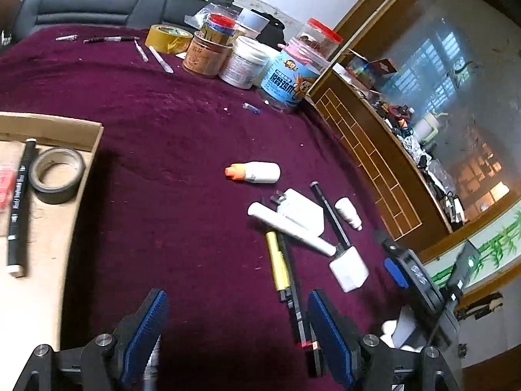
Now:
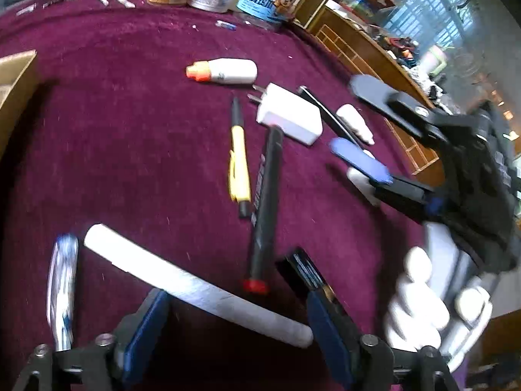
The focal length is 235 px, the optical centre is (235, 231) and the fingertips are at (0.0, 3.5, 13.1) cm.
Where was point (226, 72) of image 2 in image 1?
[257, 175]
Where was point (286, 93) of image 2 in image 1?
[300, 197]
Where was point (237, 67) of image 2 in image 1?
[265, 170]
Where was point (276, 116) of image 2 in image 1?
[291, 220]
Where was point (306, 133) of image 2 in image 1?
[312, 232]
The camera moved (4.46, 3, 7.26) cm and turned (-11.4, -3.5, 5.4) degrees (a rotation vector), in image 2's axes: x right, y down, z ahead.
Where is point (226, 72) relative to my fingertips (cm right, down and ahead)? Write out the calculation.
In image 1: (257, 175)
Lens distortion: too large to triangulate
Estimated depth ~ 19.8 cm
Right of the camera ~ -0.9 cm
Down from the camera ~ -16.0 cm
From the fingertips = (right, down, depth) - fingertips = (-0.9, -16.0, 19.8) - (0.0, 3.5, 13.1) = (-0.9, -19.5, 6.7) cm
Between the fingers? no
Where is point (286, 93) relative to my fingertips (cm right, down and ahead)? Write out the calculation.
In image 1: (300, 197)
Lens distortion: too large to triangulate
Estimated depth ~ 20.4 cm
Right of the camera ~ 5.2 cm
Down from the camera ~ -13.9 cm
From the fingertips = (right, down, depth) - fingertips = (5.2, -13.9, 20.4) - (0.0, 3.5, 13.1) = (5.2, -17.4, 7.3) cm
Between the fingers? no
